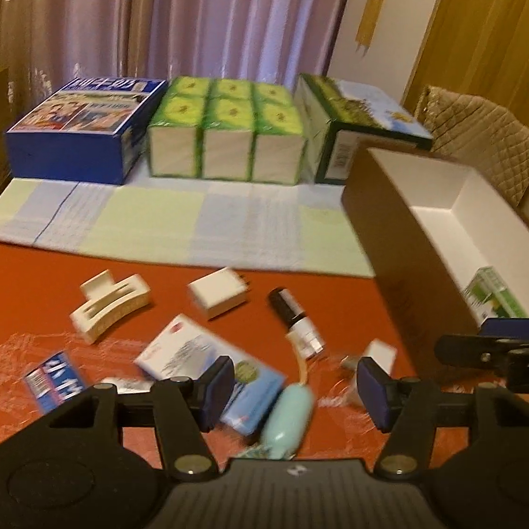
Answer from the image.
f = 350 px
(1) If the gripper is at the image centre, which way, right or left, must it move in the image to reach the checked cloth @ (174,224)?
A) left
B) right
Solution: A
(2) If you cropped inward from the right edge of this photo, which would be cut off first, the dark-capped bottle @ (298,317) or the white charger plug?
A) the white charger plug
B) the dark-capped bottle
Solution: B
(3) Printed on a clear overhead transparency and flipped over, which side of the dark-capped bottle @ (298,317) would the white charger plug show up on, right or left?
A) left
B) right
Solution: B
(4) Which side of centre, right or left, is the only one the cream hair clip is absent from?
A) left
B) right
Solution: B
